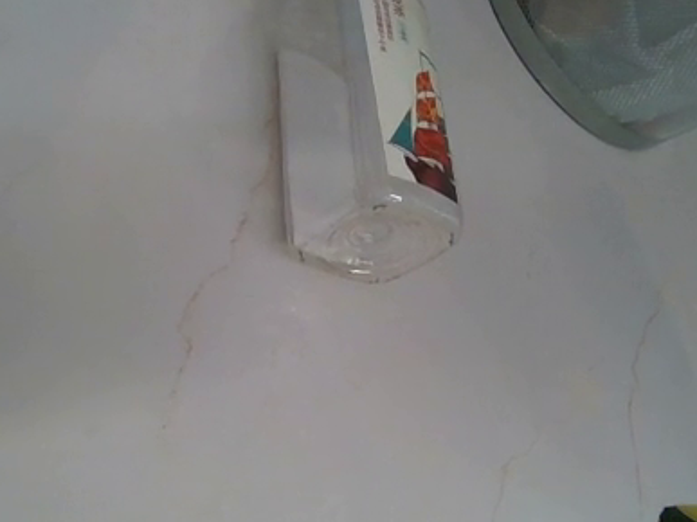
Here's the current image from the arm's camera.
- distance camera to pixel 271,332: 28 cm
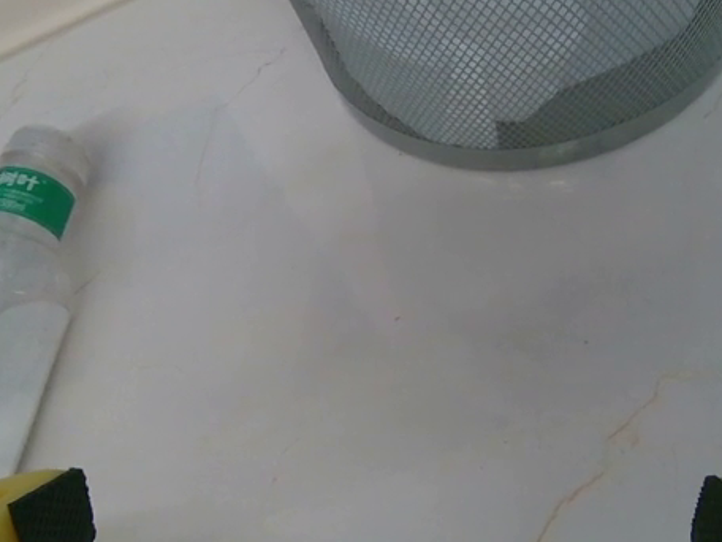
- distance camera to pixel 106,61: 41 cm
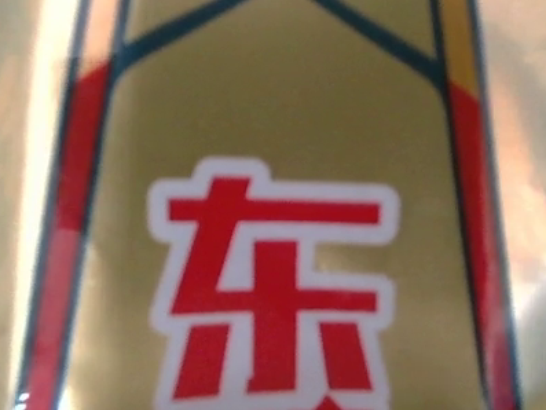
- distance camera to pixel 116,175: 5 cm
